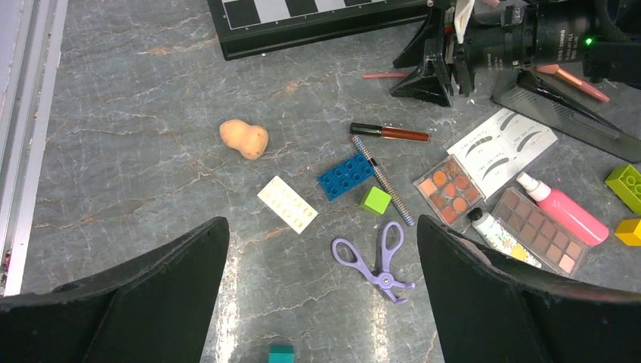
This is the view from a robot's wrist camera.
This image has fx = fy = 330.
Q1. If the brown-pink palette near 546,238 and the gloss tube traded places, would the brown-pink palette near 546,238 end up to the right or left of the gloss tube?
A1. left

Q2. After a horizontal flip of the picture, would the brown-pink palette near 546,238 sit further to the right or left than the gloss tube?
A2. left

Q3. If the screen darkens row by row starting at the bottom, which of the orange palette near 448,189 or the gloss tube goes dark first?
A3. the orange palette

